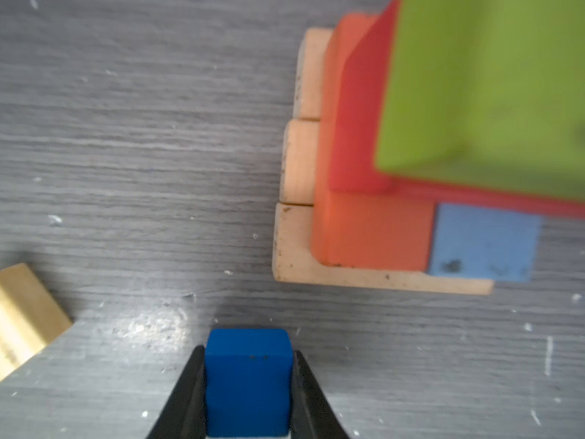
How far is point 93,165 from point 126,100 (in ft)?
0.08

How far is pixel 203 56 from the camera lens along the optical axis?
0.08 m

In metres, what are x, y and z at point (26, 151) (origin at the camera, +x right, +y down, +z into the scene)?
(-0.097, -0.023, 0.077)

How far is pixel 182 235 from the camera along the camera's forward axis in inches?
3.49

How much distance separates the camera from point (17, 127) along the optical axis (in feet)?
0.25

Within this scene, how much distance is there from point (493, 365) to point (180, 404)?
122 mm

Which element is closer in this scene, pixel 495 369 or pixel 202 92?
pixel 202 92

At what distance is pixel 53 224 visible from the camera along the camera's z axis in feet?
0.27

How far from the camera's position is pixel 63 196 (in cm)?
8.0

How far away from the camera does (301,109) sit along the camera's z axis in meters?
0.08

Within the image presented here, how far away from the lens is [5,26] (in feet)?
0.23

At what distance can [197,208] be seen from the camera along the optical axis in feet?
0.29

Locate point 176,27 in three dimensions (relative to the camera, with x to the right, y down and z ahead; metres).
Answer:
(-0.040, -0.061, 0.079)

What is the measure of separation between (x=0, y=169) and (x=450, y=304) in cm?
17.8

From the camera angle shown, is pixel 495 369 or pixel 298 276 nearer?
pixel 298 276

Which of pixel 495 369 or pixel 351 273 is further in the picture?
pixel 495 369

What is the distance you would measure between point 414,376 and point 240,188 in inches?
3.98
